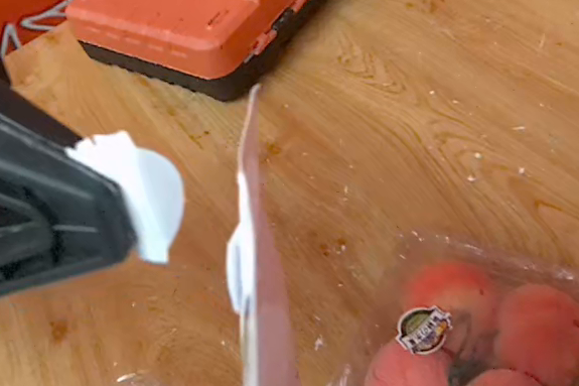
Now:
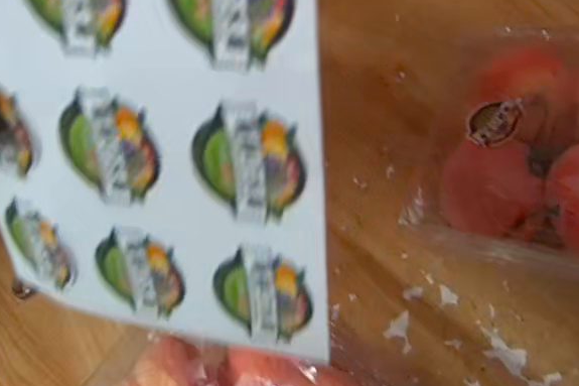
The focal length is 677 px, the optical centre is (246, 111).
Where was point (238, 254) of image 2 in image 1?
moved
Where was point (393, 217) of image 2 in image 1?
out of view
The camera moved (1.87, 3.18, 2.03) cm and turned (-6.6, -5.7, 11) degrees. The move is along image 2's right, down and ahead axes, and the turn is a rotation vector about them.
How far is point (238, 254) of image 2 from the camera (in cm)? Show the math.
Same point in image 1: it moved, so can't triangulate
Estimated depth: about 13.0 cm
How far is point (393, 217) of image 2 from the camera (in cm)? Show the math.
Same point in image 1: out of view, so can't triangulate
Estimated depth: about 32.0 cm
